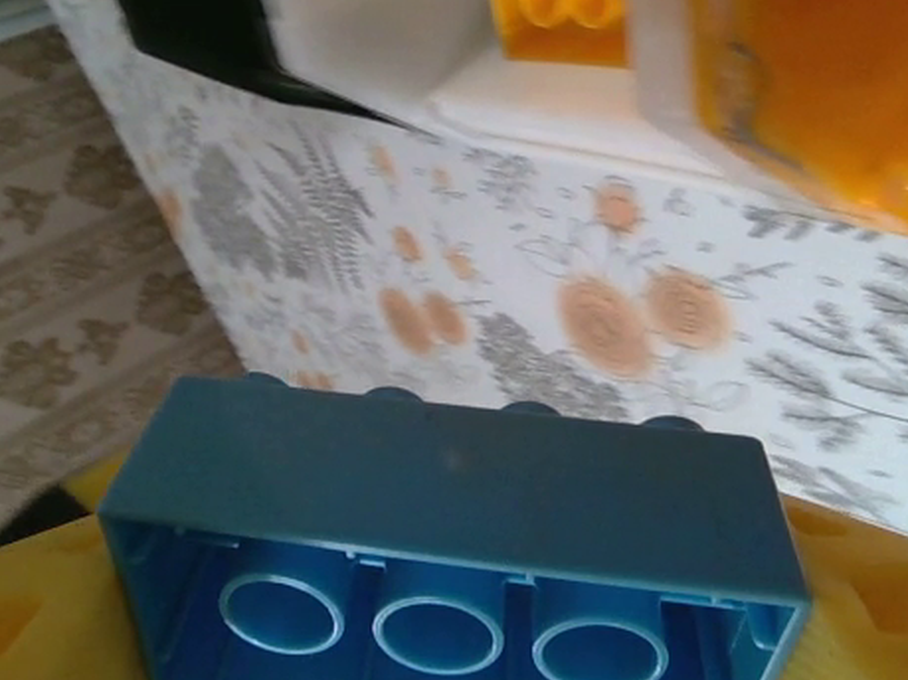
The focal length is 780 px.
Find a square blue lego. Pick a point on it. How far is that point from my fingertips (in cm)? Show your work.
Where the fingertips would meet: pixel (439, 536), depth ≈ 9.3 cm
Square blue lego: pixel (380, 554), depth ≈ 6.7 cm
Forward = object depth - fingertip depth = 6.7 - 9.3 = -2.6 cm
Right of the fingertips ≈ -0.5 cm
Down from the fingertips ≈ -0.9 cm
Distance = √(forward² + right² + down²) = √((-2.6)² + (-0.5)² + (-0.9)²) = 2.8 cm
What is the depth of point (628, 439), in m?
0.08
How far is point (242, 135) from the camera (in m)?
0.46
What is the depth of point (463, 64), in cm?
22.0
